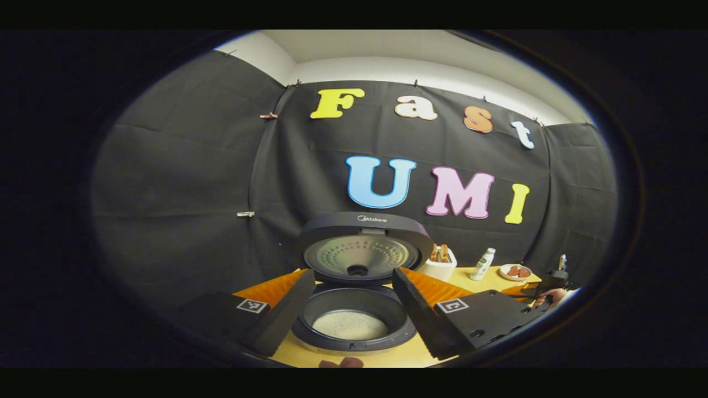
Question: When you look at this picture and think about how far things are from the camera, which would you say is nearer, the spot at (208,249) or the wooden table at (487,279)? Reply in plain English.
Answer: The wooden table at (487,279) sits closer.

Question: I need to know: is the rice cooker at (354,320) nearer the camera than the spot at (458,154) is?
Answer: yes

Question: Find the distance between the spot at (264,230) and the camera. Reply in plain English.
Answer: Its depth is about 948 mm.

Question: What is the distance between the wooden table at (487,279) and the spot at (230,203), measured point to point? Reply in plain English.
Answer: About 1380 mm, straight-line.

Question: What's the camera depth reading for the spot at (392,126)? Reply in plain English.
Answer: I'd say 814 mm.

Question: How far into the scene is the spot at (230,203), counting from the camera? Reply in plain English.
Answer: About 807 mm from the camera.

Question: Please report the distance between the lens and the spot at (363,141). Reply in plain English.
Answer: Roughly 841 mm.

